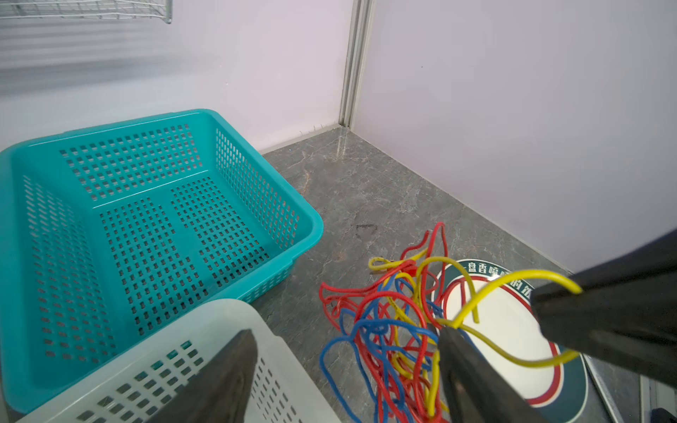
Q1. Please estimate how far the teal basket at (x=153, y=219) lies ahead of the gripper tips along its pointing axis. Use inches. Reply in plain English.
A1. Counting only the direction the gripper points, the teal basket at (x=153, y=219) is ahead of the jaw tips by 10.8in.

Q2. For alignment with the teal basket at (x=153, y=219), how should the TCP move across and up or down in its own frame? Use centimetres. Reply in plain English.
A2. To line the gripper up with the teal basket at (x=153, y=219) in its own frame, it should move 29.9cm left and 9.7cm down.

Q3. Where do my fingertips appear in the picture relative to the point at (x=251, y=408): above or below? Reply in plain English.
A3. In the picture, the fingertips are above the point at (x=251, y=408).

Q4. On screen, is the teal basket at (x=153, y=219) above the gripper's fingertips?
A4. Yes.

